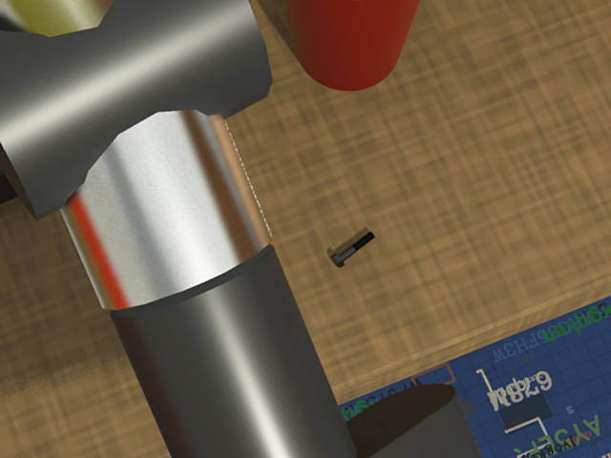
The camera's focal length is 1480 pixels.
**Question:** Could you estimate how far the bolt at pixel x=351, y=250 is from the camera, in centimeters? Round it. Spell it out.
**Answer:** sixty-eight centimetres

**Question:** Distance from camera to the spot at pixel x=182, y=357: does it exceed 100 centimetres?
**Answer:** no

**Question:** What is the depth value of the spot at pixel x=333, y=83, in centimeters? Round it. Spell it out.
**Answer:** seventy-one centimetres

**Question:** The bolt at pixel x=351, y=250 from the spot at pixel x=182, y=357, distance, in centimeters? Round it. Spell it out.
**Answer:** twenty-seven centimetres

**Question:** Find the distance between the spot at pixel x=0, y=186 and the camera. Answer in centimeters. Round it. Spell it out.
**Answer:** sixty-seven centimetres

